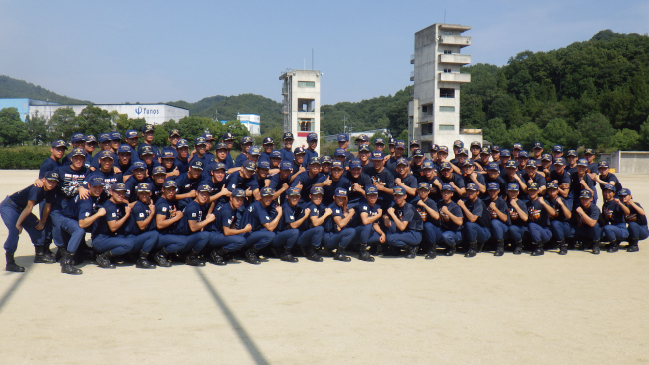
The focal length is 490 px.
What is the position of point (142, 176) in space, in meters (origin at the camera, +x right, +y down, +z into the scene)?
(-3.16, -0.11, 8.45)

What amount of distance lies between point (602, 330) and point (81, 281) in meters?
6.84

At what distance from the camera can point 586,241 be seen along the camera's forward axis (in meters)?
10.2

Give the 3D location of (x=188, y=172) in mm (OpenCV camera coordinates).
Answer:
(-2518, -194, 9008)

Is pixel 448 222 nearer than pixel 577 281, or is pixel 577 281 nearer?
pixel 577 281

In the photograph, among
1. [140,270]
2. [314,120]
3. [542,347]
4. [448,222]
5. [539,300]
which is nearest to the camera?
[542,347]

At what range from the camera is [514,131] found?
7994 cm

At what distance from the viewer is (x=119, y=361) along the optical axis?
4348 millimetres

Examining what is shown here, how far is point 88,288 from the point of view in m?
6.74

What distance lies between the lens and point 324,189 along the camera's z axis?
9430mm

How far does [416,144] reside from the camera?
37.6 feet

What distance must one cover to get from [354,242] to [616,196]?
18.6 ft

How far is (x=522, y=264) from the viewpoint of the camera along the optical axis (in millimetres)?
8781

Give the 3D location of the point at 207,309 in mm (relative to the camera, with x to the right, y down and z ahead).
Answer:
(-1414, 1534, 5875)

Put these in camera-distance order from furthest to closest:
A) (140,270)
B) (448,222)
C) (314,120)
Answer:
(314,120) > (448,222) > (140,270)

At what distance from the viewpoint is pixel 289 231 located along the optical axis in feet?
28.8

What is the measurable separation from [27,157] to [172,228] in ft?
168

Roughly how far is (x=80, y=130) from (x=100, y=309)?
3207 inches

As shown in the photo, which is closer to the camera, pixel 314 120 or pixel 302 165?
pixel 302 165

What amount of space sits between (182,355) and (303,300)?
83.3 inches

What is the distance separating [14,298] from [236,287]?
2.78 m

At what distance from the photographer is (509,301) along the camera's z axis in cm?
642

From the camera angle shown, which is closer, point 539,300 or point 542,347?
point 542,347
